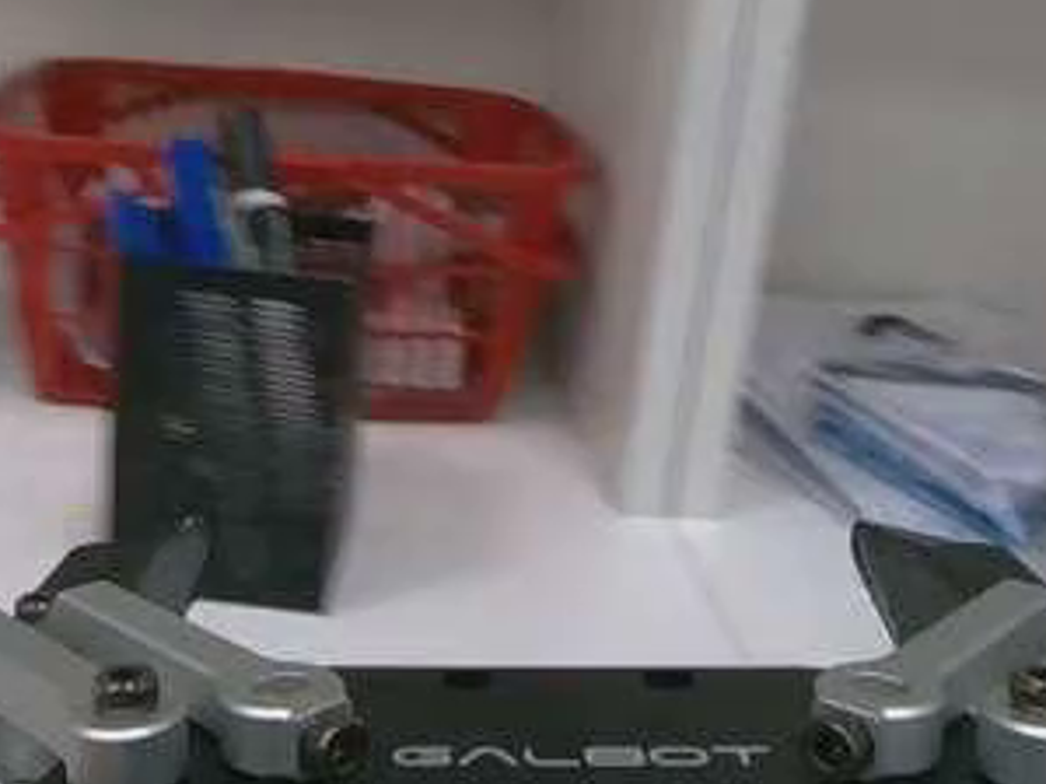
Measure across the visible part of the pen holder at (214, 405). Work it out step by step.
True size: about 7.0 cm
Edges: (120, 400), (354, 414)
Size in pixels = sqrt((354 - 120)^2 + (414 - 400)^2) = 234 px
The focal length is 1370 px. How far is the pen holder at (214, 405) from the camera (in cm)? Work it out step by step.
Depth = focal length * true size / size in pixels = 1370 * 7.0 / 234 = 41.0 cm
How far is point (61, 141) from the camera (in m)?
0.504
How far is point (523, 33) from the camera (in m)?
0.698
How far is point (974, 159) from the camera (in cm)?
75.0
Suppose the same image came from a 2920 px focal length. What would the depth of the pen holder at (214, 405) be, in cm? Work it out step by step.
Depth = focal length * true size / size in pixels = 2920 * 7.0 / 234 = 87.4 cm
